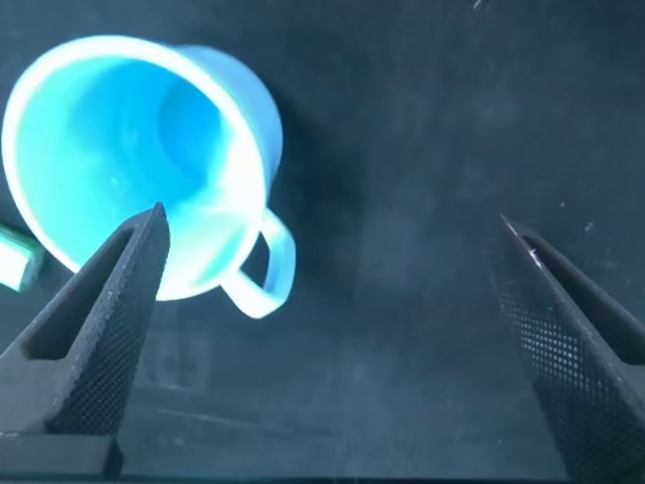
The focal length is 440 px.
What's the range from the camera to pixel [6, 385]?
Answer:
Approx. 67 millimeters
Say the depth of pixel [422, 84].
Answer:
Approx. 203 millimeters
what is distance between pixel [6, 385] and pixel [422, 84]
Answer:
Approx. 192 millimeters
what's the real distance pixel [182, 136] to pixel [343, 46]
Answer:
Approx. 87 millimeters
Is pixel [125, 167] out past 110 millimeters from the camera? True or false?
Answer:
True
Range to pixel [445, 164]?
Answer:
Approx. 218 millimeters
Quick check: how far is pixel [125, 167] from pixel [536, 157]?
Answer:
Approx. 189 millimeters
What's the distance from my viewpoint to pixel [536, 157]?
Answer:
Approx. 216 millimeters
